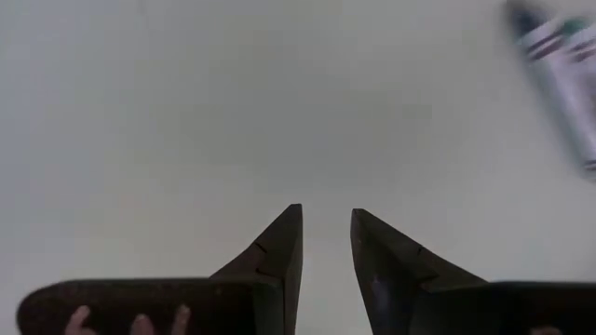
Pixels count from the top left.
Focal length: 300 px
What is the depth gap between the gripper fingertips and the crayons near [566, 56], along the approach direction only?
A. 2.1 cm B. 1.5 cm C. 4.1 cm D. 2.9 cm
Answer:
C. 4.1 cm
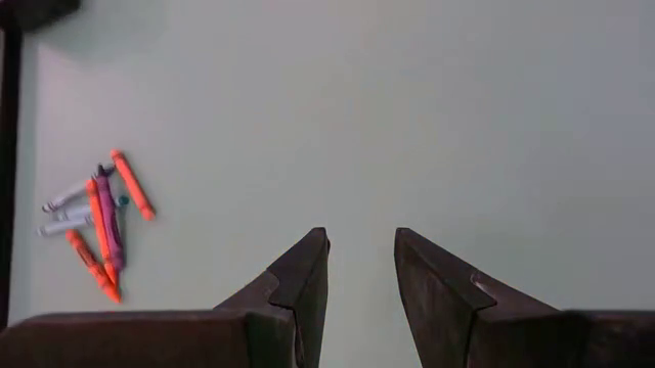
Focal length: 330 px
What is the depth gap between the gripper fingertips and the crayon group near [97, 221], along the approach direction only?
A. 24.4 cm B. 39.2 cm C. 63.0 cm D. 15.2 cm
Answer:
D. 15.2 cm
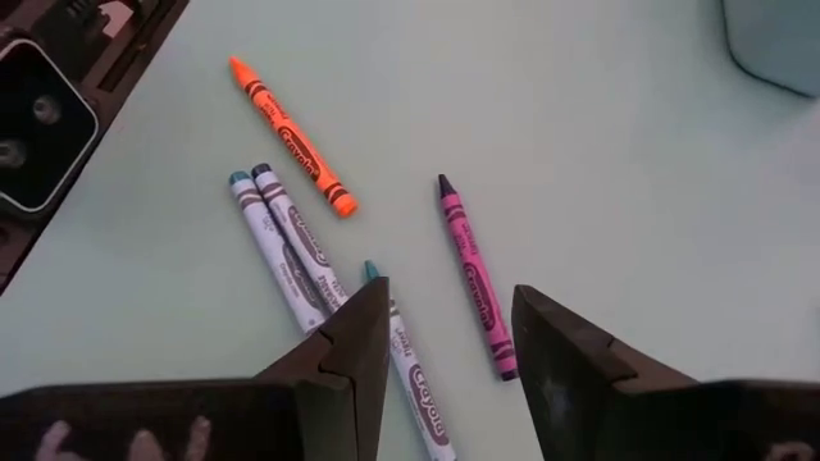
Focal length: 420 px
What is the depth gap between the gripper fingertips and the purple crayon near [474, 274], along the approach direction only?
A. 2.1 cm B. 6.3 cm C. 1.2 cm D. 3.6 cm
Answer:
B. 6.3 cm
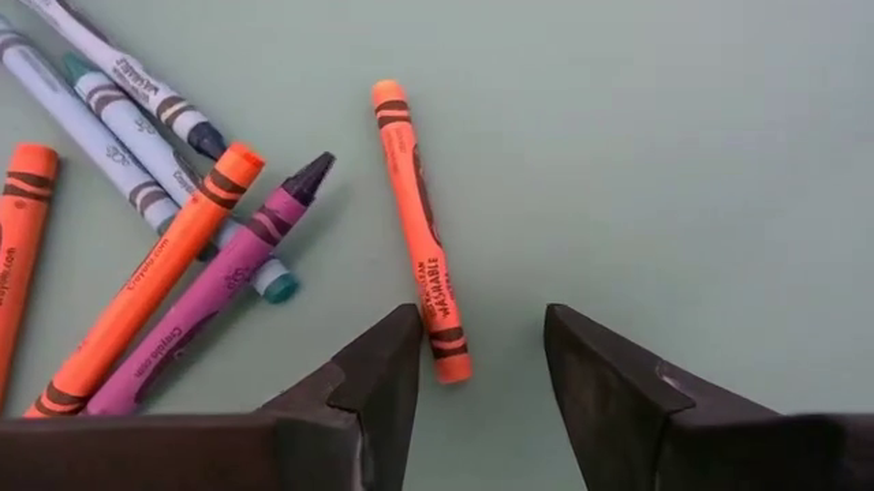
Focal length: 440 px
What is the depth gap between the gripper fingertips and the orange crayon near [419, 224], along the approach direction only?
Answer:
1.0 cm
